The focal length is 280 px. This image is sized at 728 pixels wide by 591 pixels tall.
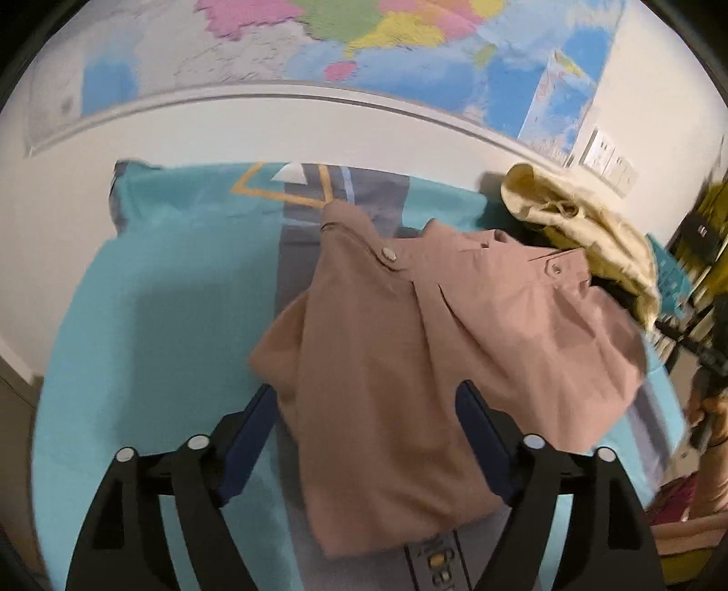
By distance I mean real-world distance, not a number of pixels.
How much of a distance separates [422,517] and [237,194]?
387mm

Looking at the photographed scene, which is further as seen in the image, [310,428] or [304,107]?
[304,107]

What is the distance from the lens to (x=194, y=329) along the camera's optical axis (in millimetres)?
202

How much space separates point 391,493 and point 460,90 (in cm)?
43.6

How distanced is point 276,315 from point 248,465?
16.6 centimetres

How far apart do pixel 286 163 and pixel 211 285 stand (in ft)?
0.626

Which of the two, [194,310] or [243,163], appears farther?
[243,163]

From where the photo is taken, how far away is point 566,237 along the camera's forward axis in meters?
0.340

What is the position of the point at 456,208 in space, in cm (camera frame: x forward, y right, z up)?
(40.5, 14.3, 16.5)

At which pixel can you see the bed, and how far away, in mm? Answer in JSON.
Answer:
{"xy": [173, 291], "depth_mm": 221}

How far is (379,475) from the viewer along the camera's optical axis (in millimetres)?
141

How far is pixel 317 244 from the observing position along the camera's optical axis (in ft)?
1.000

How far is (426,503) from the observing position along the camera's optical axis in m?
0.135

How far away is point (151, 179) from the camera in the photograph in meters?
0.262

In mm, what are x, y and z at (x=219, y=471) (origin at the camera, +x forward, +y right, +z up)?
(63, -42, -46)

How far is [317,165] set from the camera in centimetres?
32.8

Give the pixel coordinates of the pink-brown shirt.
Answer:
[409,363]

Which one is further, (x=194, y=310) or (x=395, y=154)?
(x=395, y=154)

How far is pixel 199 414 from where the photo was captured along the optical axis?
158 mm
